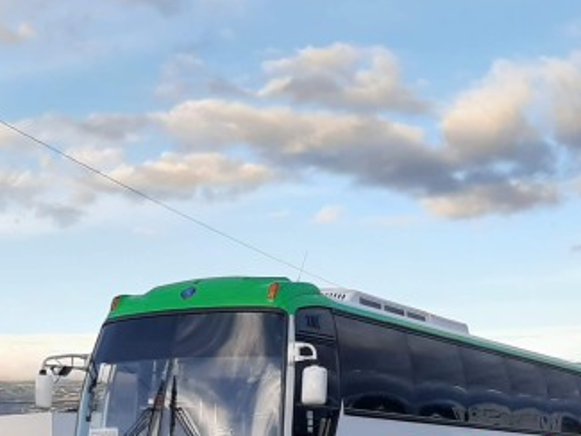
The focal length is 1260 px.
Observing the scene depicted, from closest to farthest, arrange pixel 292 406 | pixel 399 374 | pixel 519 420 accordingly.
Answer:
pixel 292 406
pixel 399 374
pixel 519 420

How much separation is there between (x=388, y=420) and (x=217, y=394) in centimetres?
243

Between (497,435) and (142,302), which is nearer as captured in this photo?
(142,302)

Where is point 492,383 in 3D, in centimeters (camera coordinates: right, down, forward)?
(263, 215, 1625)

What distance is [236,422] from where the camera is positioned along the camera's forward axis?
11501 mm

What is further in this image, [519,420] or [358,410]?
[519,420]

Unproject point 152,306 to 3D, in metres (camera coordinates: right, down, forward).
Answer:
(-1.35, 0.88, 12.57)

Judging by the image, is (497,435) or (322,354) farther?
(497,435)

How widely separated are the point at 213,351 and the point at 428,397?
356 centimetres

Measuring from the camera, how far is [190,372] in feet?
38.8

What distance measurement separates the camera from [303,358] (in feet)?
38.0

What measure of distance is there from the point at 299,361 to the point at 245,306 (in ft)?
2.56

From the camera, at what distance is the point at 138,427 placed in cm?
1190

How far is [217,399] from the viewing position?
11.7 metres

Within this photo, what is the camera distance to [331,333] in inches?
496

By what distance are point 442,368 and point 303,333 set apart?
3.44 metres

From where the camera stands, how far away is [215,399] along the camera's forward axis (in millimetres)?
11681

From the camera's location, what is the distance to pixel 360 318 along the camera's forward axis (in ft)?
43.8

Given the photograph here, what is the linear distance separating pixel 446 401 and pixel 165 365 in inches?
166

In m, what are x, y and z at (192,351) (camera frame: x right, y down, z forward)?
(-0.92, 1.25, 11.91)

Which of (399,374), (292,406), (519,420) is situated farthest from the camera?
(519,420)

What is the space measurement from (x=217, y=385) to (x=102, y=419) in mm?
1300

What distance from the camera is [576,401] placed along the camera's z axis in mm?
19140
